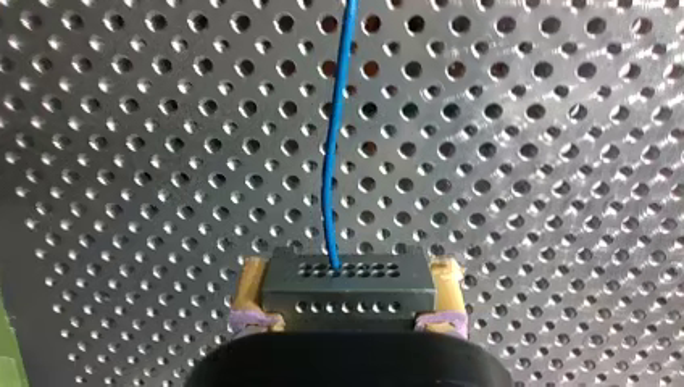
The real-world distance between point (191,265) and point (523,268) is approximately 199 mm.
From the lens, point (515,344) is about 310 mm away.
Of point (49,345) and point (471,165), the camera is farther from point (49,345).
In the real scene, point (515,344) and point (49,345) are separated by 307 mm, point to point.
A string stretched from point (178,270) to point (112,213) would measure 50 mm.
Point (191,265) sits 293 mm from the camera.
